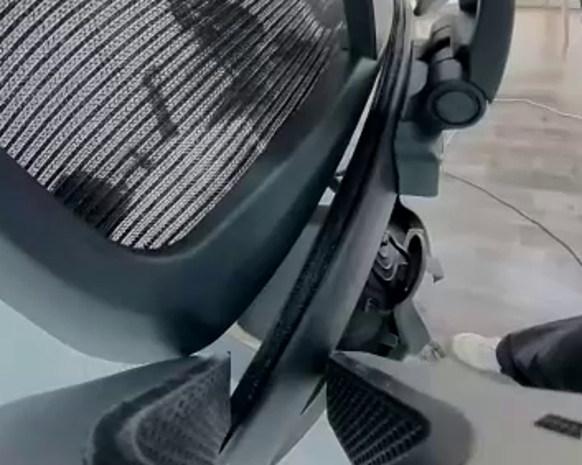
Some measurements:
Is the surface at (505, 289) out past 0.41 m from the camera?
yes
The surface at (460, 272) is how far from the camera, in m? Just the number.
0.910
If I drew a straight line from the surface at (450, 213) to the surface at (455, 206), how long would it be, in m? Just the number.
0.042
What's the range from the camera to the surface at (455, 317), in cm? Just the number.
84.8
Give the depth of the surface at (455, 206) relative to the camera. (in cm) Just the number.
103.7
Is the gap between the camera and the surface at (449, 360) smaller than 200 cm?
yes
